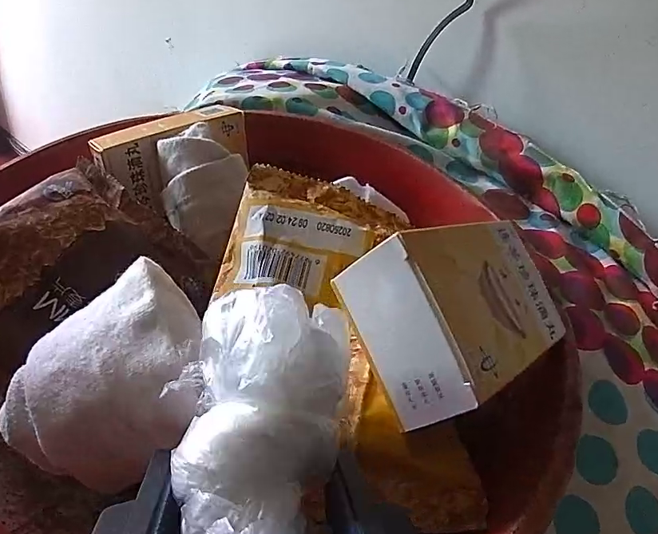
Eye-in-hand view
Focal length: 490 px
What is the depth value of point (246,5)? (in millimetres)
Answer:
Somewhere near 517 mm.
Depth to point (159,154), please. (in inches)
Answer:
Depth: 9.3 in.
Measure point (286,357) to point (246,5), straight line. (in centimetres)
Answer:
My estimate is 54.1 cm.
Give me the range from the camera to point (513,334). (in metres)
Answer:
I'd estimate 0.144 m.
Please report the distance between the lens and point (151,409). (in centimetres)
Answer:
11.2 cm or so.
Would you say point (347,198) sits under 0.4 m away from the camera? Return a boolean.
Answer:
true
